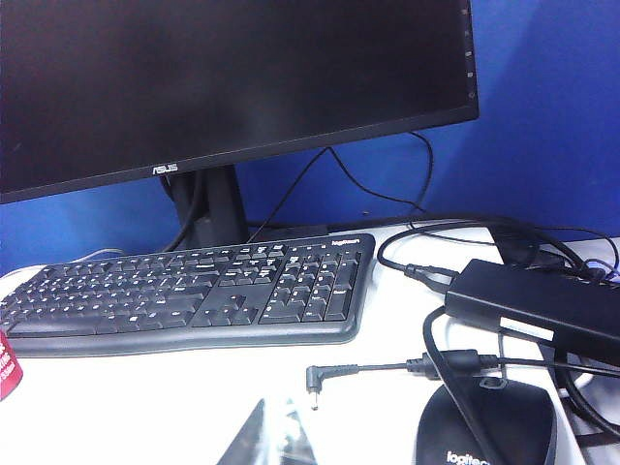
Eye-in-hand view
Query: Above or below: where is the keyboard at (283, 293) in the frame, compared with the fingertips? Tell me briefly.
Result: In the frame, the keyboard at (283, 293) is above the fingertips.
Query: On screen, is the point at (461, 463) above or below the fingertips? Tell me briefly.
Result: In the image, the point at (461, 463) is below the fingertips.
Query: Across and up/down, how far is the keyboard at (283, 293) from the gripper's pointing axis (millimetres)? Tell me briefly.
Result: You'd move 26 mm left and 174 mm down.
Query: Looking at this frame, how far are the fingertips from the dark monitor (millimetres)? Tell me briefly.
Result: About 418 mm.
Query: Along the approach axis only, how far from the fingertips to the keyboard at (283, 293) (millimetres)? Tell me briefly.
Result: About 248 mm, forward only.
